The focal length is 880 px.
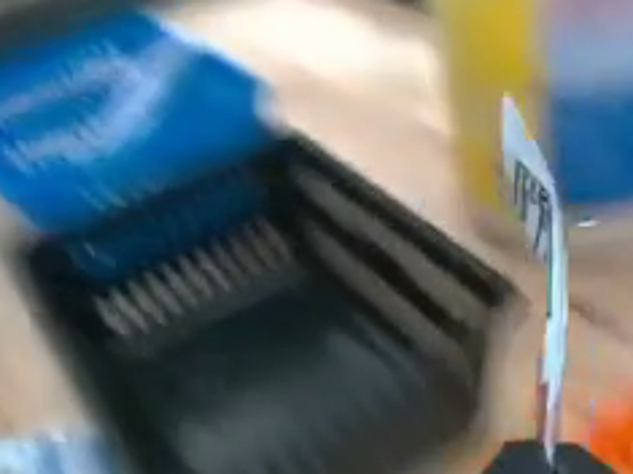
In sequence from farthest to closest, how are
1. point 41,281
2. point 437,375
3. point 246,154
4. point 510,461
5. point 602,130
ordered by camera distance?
point 246,154 → point 41,281 → point 602,130 → point 437,375 → point 510,461

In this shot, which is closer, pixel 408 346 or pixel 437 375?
pixel 437 375

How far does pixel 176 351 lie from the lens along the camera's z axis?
33.4cm

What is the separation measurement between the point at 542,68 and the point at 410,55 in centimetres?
23.0

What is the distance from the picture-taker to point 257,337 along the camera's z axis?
0.329 m

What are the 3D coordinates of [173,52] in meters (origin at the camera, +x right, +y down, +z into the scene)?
(-0.064, -0.085, 0.441)

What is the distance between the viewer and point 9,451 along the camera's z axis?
312mm

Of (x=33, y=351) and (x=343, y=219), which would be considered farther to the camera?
(x=33, y=351)

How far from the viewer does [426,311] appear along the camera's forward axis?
27.6cm

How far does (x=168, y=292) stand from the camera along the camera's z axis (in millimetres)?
345

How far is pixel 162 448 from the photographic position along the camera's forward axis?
29.3cm

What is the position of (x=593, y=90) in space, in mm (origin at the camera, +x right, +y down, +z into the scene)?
(91, -48, 281)

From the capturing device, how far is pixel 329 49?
1.768 ft

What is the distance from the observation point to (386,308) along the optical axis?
304 millimetres

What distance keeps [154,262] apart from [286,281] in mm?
50

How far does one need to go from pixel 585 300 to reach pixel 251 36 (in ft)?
1.132

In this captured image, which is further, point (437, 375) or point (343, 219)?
point (343, 219)

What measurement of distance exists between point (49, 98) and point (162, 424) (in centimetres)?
23.1

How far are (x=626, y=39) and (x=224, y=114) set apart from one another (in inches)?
6.50

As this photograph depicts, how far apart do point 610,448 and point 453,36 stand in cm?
16.7

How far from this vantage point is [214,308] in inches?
13.76

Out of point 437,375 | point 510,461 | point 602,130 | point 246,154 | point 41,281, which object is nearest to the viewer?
point 510,461

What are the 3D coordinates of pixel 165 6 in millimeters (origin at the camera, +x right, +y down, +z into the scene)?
(-102, -161, 668)
